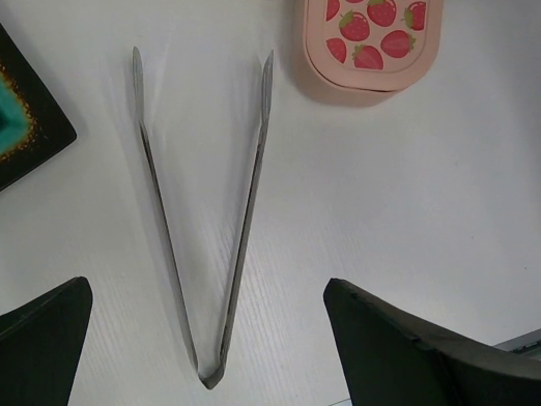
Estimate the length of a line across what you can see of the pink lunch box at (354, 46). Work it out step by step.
Physical size ≈ 10.9 cm
Edges: (294, 46), (437, 46)
Size in pixels = 437 − 294 = 143 px
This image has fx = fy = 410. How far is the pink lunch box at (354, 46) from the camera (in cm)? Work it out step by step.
Distance from the camera = focal length × physical size ÷ size in pixels = 410 × 10.9 ÷ 143 = 31.3 cm
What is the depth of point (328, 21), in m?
0.303
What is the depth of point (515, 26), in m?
0.370
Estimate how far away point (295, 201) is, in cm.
34.8
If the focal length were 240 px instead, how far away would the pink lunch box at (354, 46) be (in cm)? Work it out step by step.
Distance from the camera = focal length × physical size ÷ size in pixels = 240 × 10.9 ÷ 143 = 18.3 cm
